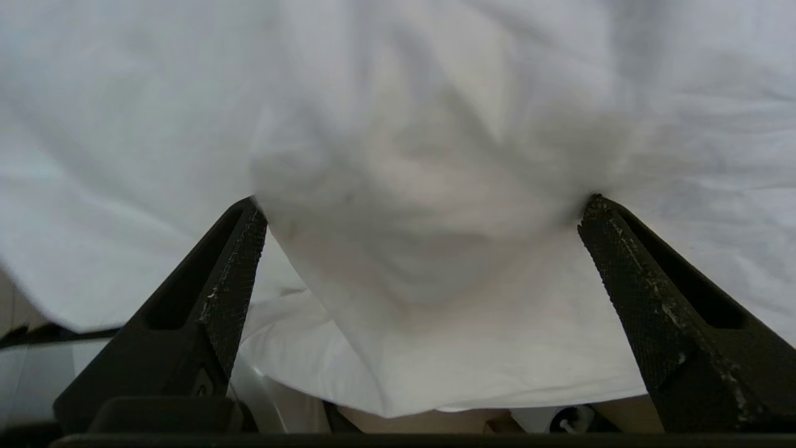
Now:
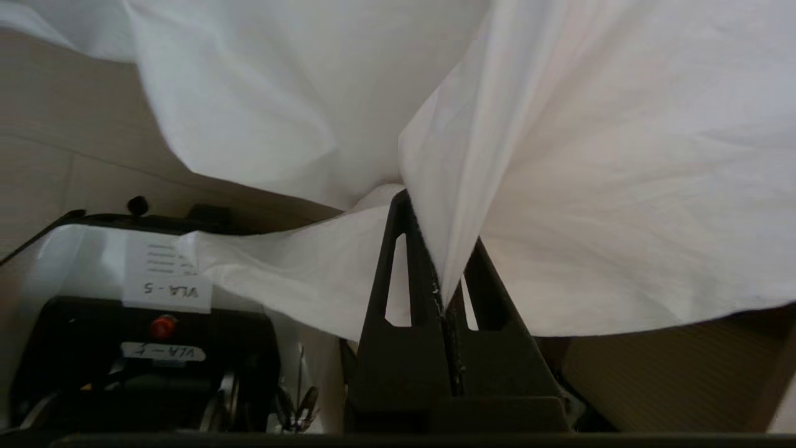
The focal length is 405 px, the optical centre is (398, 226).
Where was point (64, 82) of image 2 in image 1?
out of view
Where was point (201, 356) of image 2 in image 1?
out of view
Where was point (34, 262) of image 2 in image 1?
out of view
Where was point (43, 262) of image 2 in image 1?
out of view
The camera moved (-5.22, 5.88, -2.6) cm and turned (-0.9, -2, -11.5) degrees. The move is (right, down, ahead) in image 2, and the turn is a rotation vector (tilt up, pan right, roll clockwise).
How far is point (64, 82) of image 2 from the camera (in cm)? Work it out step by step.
Match in image 1: out of view, so can't triangulate
Depth by eye ≈ 66.6 cm
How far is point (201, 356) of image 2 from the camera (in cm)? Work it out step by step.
Match in image 1: out of view, so can't triangulate
Depth by eye ≈ 62.8 cm
